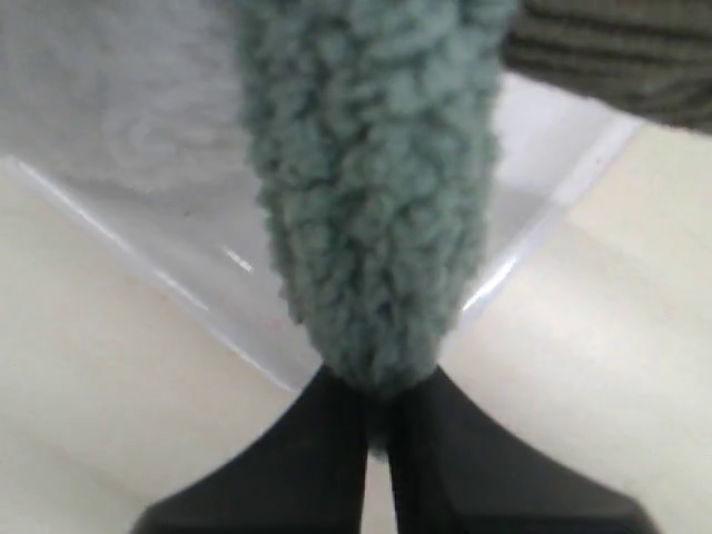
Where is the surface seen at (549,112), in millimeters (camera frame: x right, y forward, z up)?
(61, 173, 41)

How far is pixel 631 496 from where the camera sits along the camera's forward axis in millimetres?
174

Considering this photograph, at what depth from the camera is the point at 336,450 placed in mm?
71

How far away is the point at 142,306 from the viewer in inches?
6.52

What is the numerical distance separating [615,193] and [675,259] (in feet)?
0.09

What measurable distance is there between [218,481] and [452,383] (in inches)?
1.69

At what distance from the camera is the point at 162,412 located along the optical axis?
166 mm

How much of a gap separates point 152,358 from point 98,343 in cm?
1.7

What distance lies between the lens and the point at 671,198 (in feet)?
0.58

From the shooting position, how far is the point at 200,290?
0.17m

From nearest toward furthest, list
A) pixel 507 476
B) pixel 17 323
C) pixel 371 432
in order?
1. pixel 507 476
2. pixel 371 432
3. pixel 17 323

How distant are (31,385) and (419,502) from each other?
0.471 feet

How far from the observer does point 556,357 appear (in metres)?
0.17

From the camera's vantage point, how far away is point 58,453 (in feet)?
0.54

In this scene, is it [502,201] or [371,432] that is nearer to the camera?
[371,432]

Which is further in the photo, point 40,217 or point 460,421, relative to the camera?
point 40,217

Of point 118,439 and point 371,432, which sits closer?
point 371,432

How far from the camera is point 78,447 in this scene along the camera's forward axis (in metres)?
0.17

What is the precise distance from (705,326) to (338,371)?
140mm

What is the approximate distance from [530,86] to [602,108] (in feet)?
0.08

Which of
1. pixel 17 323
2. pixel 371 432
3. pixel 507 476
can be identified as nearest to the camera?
pixel 507 476

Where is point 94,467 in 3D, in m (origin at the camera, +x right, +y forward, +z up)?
(-0.078, 0.165, -0.066)

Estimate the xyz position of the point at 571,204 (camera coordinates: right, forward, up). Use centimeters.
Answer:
(6.8, 17.4, 1.3)
